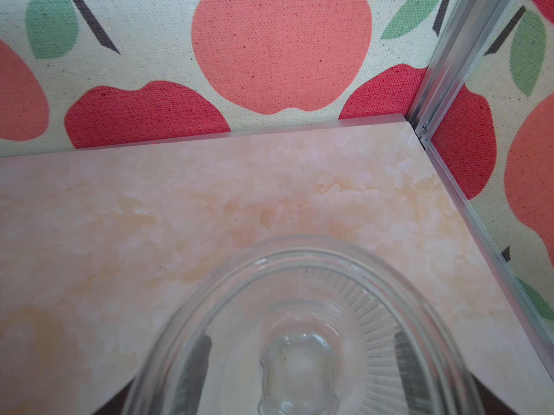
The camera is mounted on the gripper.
<question>What's the depth to the round-shouldered jar at pixel 308,287?
1: 42.2 centimetres
2: 8.8 centimetres
3: 19.3 centimetres
4: 4.0 centimetres</question>
<answer>3</answer>
<question>Could you estimate how far the surface at 484,106 is from the camera?
1: 104.6 centimetres
2: 24.1 centimetres
3: 50.2 centimetres</question>
<answer>2</answer>
<question>What's the depth to the surface at 199,348?
1: 9.4 centimetres
2: 5.5 centimetres
3: 3.2 centimetres</question>
<answer>1</answer>
<question>depth check: the surface at 97,302 beyond the surface at 359,46?
1: Yes
2: No</question>
<answer>2</answer>
<question>Any idea how far the surface at 97,302 is from the round-shouldered jar at pixel 308,287?
1: 16.5 centimetres
2: 9.3 centimetres</question>
<answer>1</answer>
